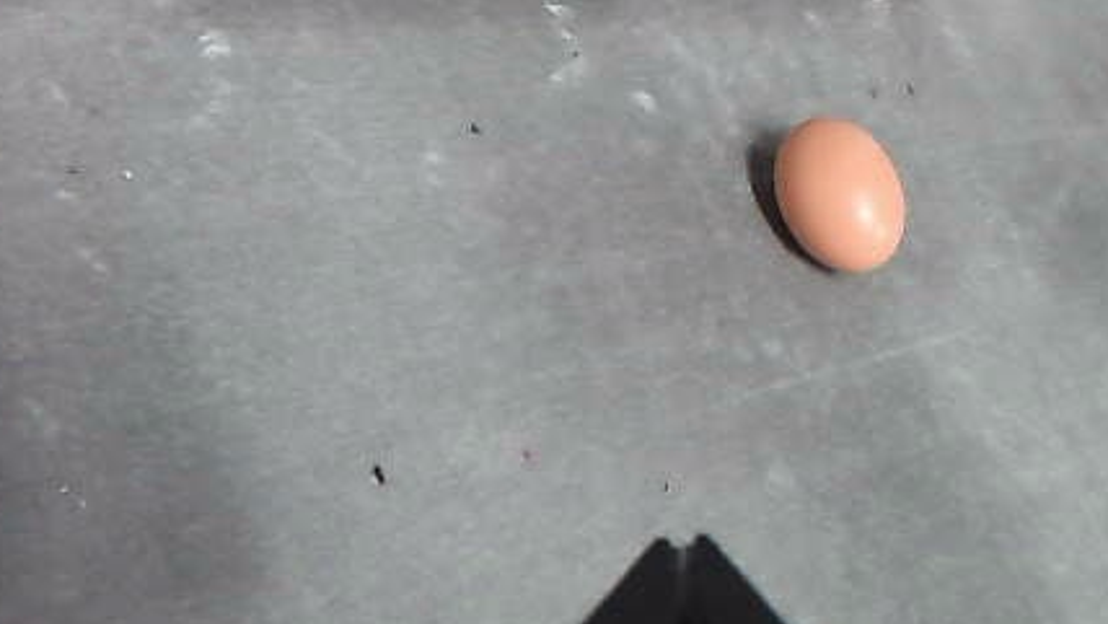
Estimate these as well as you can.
### Planning a pinch grasp: is the egg at [840, 195] narrower than the 8 cm finger gap?
yes

### how far away is the egg at [840, 195] from the camera in this shot
around 41.7 cm

